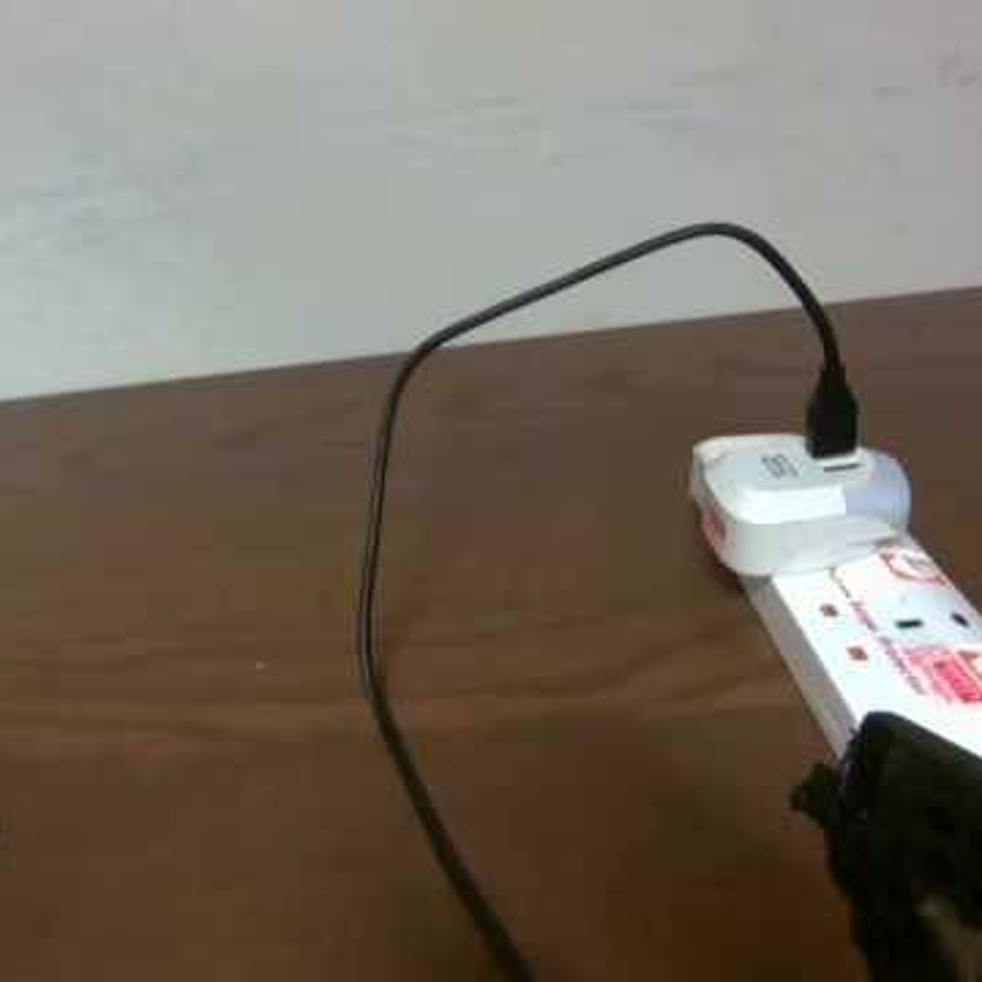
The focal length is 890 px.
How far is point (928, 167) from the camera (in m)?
0.532
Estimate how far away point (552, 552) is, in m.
0.398
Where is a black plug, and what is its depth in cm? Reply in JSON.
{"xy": [833, 410], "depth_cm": 33.1}
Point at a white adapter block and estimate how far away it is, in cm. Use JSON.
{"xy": [887, 642], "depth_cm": 29.7}
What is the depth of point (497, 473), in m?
0.462
